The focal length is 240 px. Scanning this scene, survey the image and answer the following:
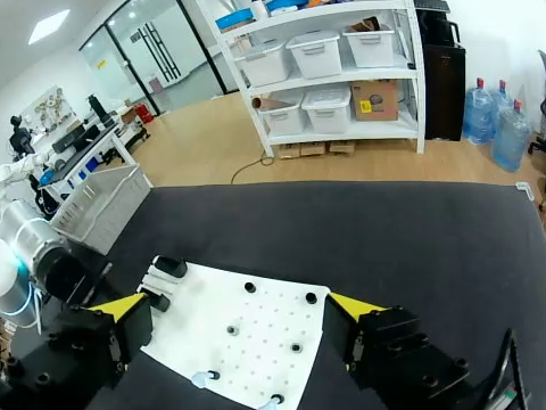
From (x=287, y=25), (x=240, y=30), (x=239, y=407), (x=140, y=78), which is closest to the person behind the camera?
(x=239, y=407)

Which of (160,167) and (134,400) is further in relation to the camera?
(160,167)

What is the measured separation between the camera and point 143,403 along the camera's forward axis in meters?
0.201

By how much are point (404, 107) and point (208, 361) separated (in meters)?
1.975

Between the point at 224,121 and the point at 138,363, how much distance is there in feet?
9.044

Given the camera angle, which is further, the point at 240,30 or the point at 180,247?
the point at 240,30

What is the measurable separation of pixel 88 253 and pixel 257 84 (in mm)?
1355

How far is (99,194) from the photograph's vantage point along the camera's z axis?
0.672 m

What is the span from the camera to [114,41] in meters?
2.908

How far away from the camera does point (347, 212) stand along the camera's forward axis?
0.341 meters

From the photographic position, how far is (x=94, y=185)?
0.660 m

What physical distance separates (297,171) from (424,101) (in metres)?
1.005

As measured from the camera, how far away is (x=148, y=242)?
42.8cm

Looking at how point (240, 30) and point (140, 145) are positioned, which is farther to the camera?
point (140, 145)

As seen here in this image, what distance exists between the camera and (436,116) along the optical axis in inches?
52.00

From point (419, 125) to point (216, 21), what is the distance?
4.645ft

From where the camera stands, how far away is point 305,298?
0.256 meters

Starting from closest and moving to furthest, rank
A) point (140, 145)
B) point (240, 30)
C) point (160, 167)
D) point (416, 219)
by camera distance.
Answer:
point (416, 219)
point (240, 30)
point (160, 167)
point (140, 145)

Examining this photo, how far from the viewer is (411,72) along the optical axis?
1.066 metres

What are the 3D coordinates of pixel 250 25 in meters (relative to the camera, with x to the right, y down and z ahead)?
(-0.091, -1.032, 1.098)

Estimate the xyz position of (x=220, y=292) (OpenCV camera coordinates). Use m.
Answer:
(-0.069, 0.117, 0.302)

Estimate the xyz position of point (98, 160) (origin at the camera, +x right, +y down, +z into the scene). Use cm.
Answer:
(-285.6, -78.5, 317.5)

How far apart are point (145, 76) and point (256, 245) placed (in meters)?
4.562
